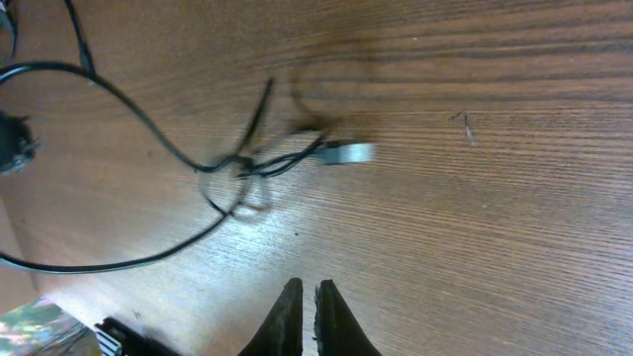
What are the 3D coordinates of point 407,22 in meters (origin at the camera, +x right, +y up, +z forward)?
(0.047, 0.078, 0.160)

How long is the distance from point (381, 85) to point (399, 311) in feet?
0.47

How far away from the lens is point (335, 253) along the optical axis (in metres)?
0.23

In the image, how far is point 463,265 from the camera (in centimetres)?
17.8

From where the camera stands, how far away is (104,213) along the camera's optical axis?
414mm

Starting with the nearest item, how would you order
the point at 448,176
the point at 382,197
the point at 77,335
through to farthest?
the point at 448,176 → the point at 382,197 → the point at 77,335

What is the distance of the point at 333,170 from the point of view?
20.7 centimetres

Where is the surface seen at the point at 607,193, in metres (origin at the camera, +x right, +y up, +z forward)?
(0.126, -0.007, 0.136)

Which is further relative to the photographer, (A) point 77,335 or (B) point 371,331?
(A) point 77,335

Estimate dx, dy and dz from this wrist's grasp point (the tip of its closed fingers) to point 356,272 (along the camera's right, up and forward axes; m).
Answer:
(0.029, -0.030, 0.125)

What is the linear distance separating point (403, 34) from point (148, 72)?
0.23 metres

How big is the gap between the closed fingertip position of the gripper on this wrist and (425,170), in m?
0.11

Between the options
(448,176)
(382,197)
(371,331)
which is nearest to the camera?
(448,176)

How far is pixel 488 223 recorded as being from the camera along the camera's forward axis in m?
0.17

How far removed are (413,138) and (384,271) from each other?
0.291ft

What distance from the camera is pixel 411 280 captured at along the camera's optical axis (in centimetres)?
19.8

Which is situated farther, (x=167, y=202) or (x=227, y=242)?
(x=167, y=202)

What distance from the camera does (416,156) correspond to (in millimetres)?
176

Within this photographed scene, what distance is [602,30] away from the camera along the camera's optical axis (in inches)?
4.86

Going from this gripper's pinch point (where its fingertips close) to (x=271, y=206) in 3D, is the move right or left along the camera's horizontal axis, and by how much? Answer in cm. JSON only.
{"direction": "left", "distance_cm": 3.2}

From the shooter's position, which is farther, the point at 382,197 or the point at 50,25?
the point at 50,25

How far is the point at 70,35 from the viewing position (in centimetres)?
33.9

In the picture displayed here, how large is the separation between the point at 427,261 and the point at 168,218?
260mm

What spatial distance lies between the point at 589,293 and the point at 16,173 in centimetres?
78.8

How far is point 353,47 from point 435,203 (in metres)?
0.10

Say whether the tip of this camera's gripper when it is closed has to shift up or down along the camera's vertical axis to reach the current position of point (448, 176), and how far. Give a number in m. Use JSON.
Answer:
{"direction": "up", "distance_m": 0.036}

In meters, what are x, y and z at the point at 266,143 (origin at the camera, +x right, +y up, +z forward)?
(-0.034, 0.024, 0.232)
